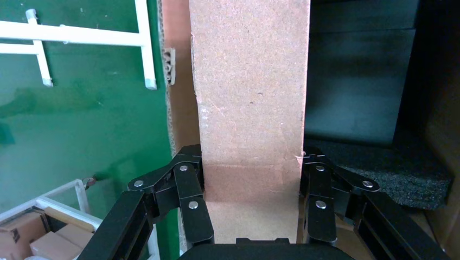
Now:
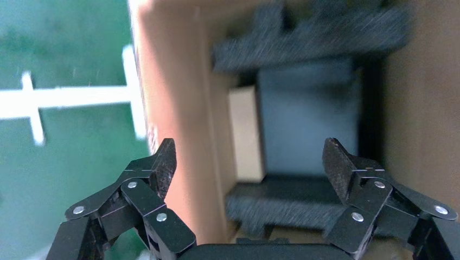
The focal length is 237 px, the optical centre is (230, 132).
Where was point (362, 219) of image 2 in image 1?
on the gripper
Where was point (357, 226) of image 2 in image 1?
on the gripper
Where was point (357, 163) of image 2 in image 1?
on the gripper
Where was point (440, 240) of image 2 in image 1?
on the gripper
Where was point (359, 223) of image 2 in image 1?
on the gripper
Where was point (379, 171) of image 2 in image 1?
on the gripper
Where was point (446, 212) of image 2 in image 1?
on the gripper
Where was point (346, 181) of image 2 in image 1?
on the gripper
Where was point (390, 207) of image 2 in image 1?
on the gripper
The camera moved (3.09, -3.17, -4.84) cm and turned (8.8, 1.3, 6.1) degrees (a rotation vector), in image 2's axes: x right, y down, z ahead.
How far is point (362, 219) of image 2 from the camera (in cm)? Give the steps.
Same point in image 1: it moves with the camera, so can't triangulate
Depth by eye: about 8.3 cm
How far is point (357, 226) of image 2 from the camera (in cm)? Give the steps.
Same point in image 1: it moves with the camera, so can't triangulate
Depth by eye: about 8.0 cm
